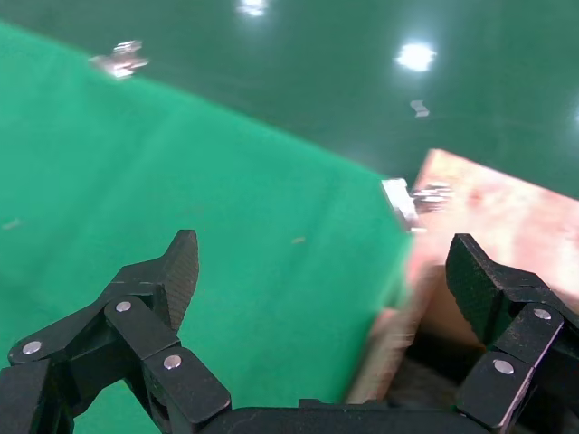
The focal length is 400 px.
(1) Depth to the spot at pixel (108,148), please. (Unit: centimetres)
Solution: Maybe 51.4 centimetres.
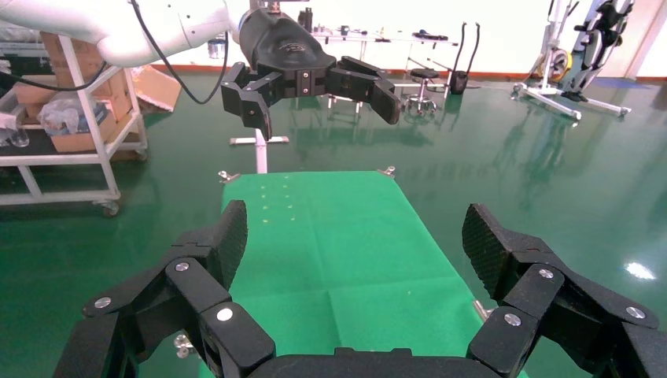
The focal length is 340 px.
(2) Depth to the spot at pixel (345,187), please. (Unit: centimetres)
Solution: Maybe 110.7 centimetres.
